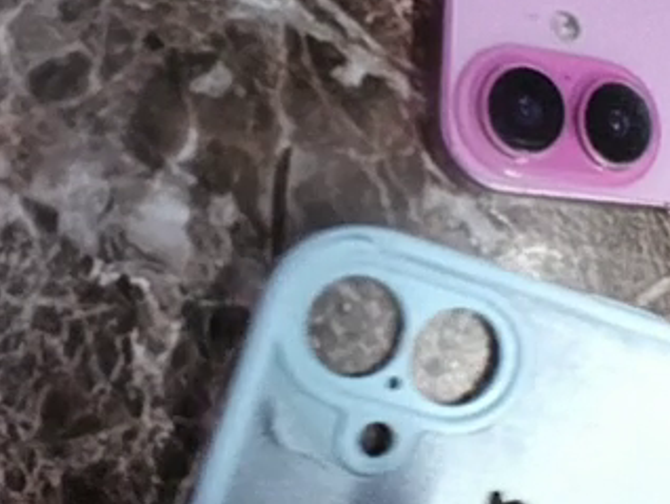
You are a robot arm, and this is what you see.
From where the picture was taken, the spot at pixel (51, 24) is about 105 millimetres away.
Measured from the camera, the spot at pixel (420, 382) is 117 millimetres away.
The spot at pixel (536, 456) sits 120 millimetres from the camera.
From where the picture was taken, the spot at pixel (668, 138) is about 119 millimetres away.
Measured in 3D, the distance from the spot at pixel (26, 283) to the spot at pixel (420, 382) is 65 millimetres.
